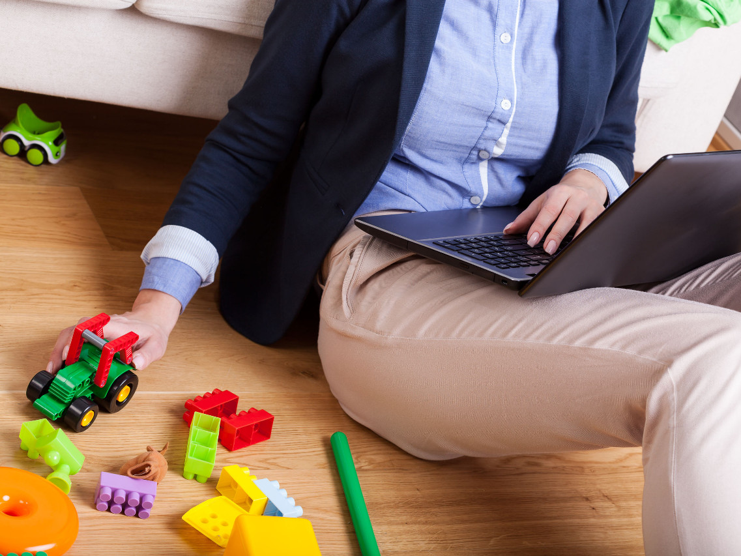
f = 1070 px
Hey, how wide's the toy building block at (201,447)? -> 3 centimeters
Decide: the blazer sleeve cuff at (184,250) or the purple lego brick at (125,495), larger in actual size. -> the blazer sleeve cuff
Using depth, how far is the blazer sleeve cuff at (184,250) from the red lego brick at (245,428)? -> 23 centimeters
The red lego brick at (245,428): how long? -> 7 centimeters
